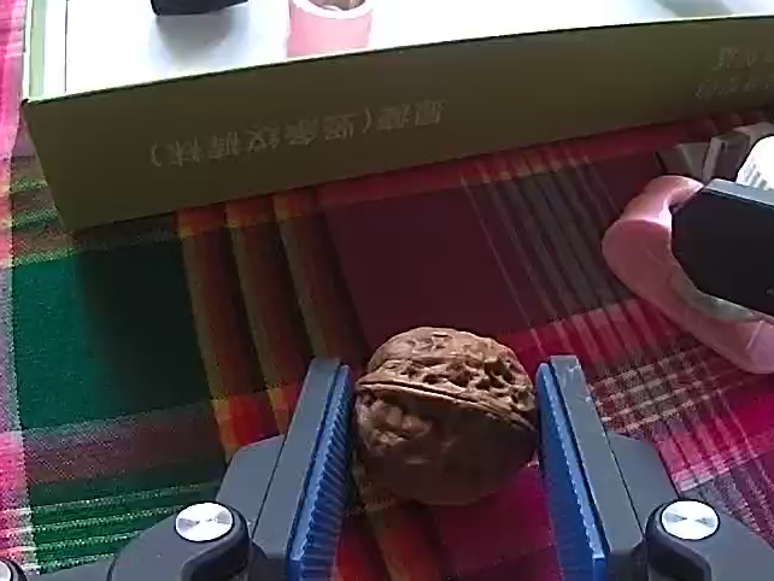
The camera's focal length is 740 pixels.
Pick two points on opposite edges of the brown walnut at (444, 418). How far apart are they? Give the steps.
Actual span ≈ 2.8 cm
Opposite edges: (442, 327), (447, 506)
Span in pixels = √((447 - 442)² + (506 - 327)²) = 179 px
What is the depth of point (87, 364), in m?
0.123
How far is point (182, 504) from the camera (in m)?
0.111
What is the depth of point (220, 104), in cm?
12.6
